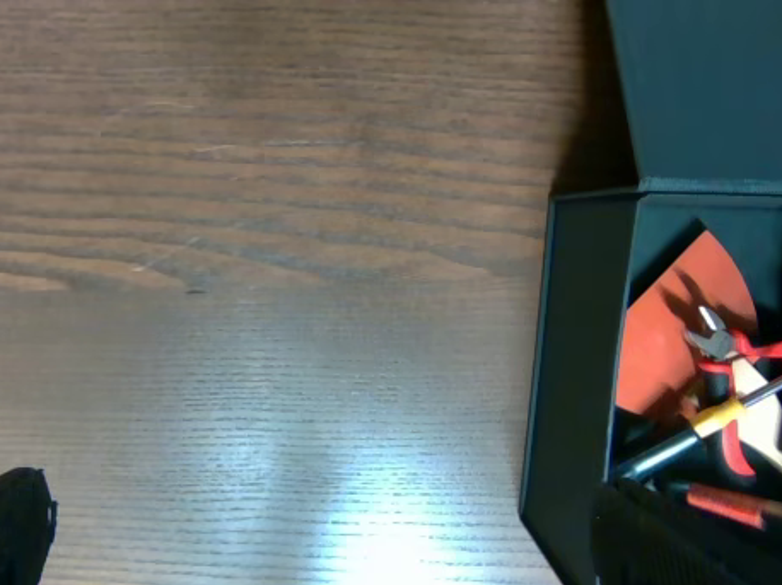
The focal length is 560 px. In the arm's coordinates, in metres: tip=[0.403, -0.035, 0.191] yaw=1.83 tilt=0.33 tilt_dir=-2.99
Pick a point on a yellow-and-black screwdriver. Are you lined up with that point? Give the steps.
Yellow-and-black screwdriver: pixel (716, 417)
Spot straight below the gripper: (307, 324)
Gap right in the image ≈ 0.196 m
Gap up in the image ≈ -0.037 m
Image right, in the arm's axes = (cos(yaw), sin(yaw)) = (cos(1.83), sin(1.83)) = (-0.256, 0.967)
Image up, in the arm's axes = (-sin(yaw), cos(yaw)) = (-0.967, -0.256)
Move = gap right × image right + gap up × image up = 0.196 × (-0.256, 0.967) + (-0.037) × (-0.967, -0.256) = (-0.014, 0.199) m
Target = tip + move = (0.403, -0.035) + (-0.014, 0.199) = (0.389, 0.164) m
Length of the move = √((-0.014)² + 0.199²) = 0.199 m
Lined up (within 0.02 m)? 0.199 ≥ 0.02, so no
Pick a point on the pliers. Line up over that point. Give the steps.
Pliers: pixel (723, 347)
Spot straight below the gripper: (307, 324)
Gap right in the image ≈ 0.197 m
Gap up in the image ≈ -0.003 m
Image right, in the arm's axes = (cos(yaw), sin(yaw)) = (cos(1.83), sin(1.83)) = (-0.256, 0.967)
Image up, in the arm's axes = (-sin(yaw), cos(yaw)) = (-0.967, -0.256)
Move = gap right × image right + gap up × image up = 0.197 × (-0.256, 0.967) + (-0.003) × (-0.967, -0.256) = (-0.048, 0.191) m
Target = tip + move = (0.403, -0.035) + (-0.048, 0.191) = (0.355, 0.156) m
Length of the move = √((-0.048)² + 0.191²) = 0.197 m
Lined up before the move (within 0.02 m)? 0.197 ≥ 0.02, so no
